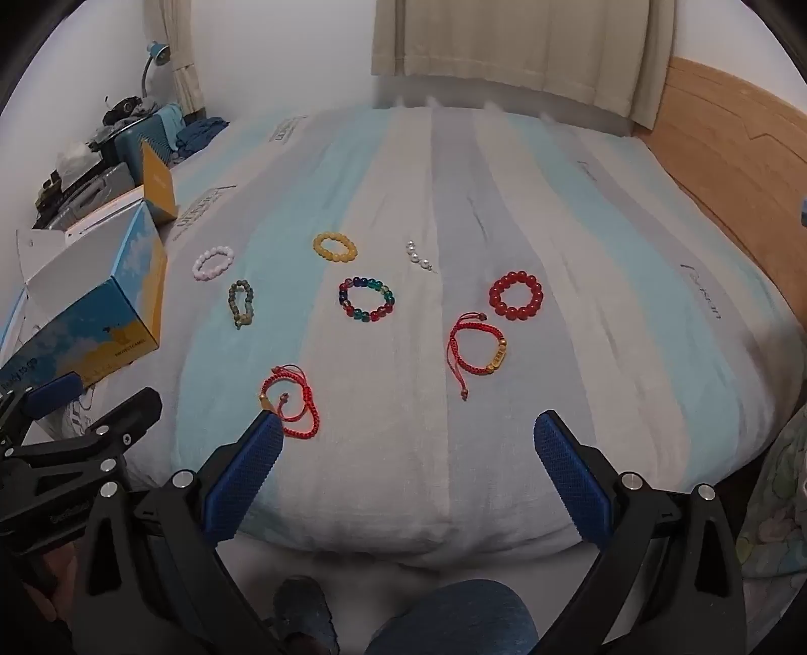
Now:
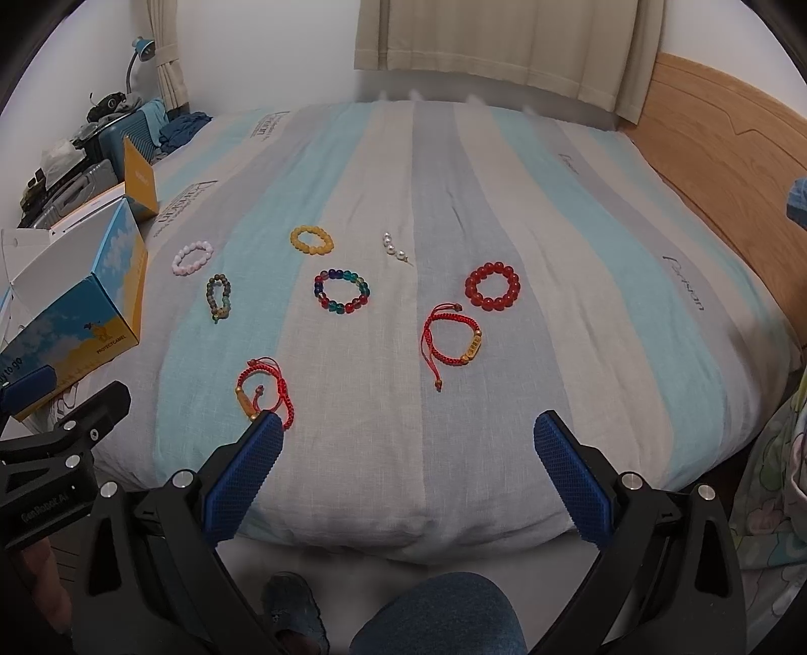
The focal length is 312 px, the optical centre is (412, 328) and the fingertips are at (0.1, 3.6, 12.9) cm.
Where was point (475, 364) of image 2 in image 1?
[499, 373]
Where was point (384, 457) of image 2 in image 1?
[408, 464]
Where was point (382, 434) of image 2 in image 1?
[406, 441]
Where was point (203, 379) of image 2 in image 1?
[224, 384]
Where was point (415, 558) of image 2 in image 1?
[433, 565]
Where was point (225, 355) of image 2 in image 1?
[247, 360]
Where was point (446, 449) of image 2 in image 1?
[470, 456]
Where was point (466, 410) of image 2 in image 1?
[490, 418]
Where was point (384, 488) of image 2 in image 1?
[407, 494]
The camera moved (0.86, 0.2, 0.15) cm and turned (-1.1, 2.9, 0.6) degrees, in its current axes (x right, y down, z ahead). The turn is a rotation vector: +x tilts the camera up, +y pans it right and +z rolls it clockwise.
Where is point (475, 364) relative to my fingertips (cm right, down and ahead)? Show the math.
In image 1: (499, 373)
Lens distortion: small
Corrected for the turn = (499, 373) rotated by (1.1, -2.9, -0.6) degrees = (482, 366)
Parallax in x = 482 - 475 = 7 px, too small to triangulate
Depth: about 29.1 cm
Right of the camera: about 6.0 cm
Down from the camera: about 3.5 cm
From the fingertips = (right, down, depth) - fingertips = (6.0, 3.5, 29.1) - (0.1, 3.6, 12.9) = (5.9, -0.1, 16.2) cm
Between the fingers? no
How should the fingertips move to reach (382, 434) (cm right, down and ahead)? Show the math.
In image 1: (406, 441)
Lens distortion: too large to triangulate
Depth: about 24.3 cm
Right of the camera: about -2.4 cm
Down from the camera: about 8.6 cm
From the fingertips = (right, down, depth) - fingertips = (-2.4, 8.6, 24.3) - (0.1, 3.6, 12.9) = (-2.5, 5.0, 11.4) cm
Between the fingers? no
